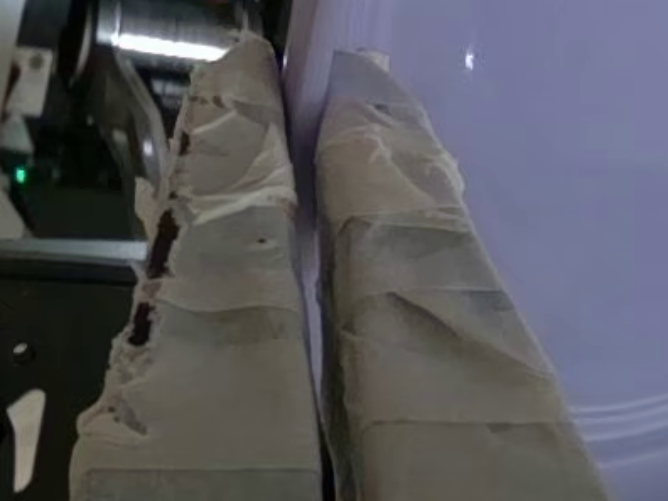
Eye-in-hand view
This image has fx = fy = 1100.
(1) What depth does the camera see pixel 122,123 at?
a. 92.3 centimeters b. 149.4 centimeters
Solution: a
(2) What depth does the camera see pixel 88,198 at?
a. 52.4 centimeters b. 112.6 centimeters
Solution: b
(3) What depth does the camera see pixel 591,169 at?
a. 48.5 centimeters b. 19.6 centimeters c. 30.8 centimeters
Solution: b
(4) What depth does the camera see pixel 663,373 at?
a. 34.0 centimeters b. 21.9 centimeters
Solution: b
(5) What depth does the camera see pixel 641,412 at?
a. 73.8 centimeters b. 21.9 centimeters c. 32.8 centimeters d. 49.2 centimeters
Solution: b
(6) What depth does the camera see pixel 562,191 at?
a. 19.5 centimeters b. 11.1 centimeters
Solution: a
